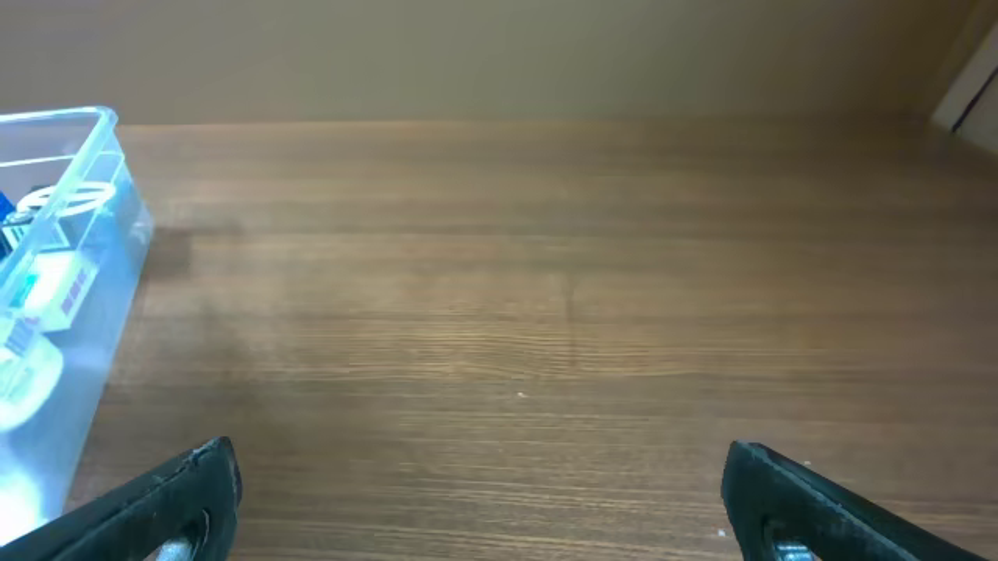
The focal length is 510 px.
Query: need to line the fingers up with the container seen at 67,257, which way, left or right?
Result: Relative to the gripper, the container seen at 67,257 is on the left.
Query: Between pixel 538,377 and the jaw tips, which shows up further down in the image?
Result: In the image, the jaw tips appear further down.
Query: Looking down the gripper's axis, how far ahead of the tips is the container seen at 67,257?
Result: Measured along the approach axis, the fingertips are short of the container seen at 67,257 by 0.211 meters.
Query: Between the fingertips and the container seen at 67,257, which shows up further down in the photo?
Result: In the photo, the fingertips appear further down.
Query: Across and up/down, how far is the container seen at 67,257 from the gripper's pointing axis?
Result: In the tool frame, pointing the fingers straight at the container seen at 67,257 calls for a shift of 0.263 meters left and 0.045 meters down.
